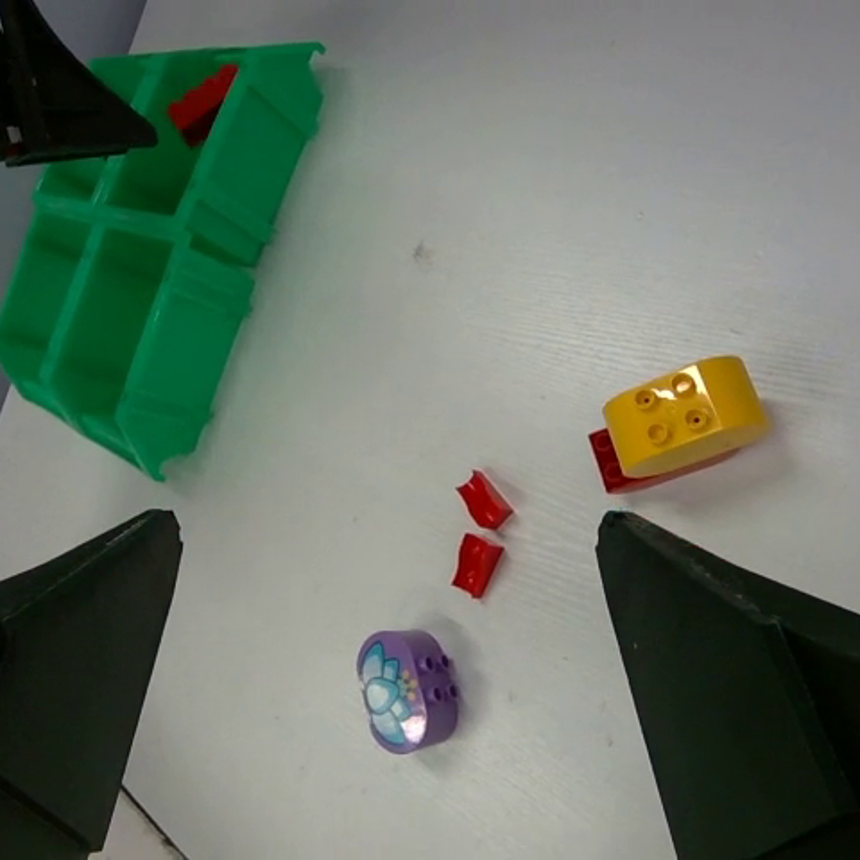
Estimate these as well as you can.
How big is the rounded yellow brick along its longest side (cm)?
6.1 centimeters
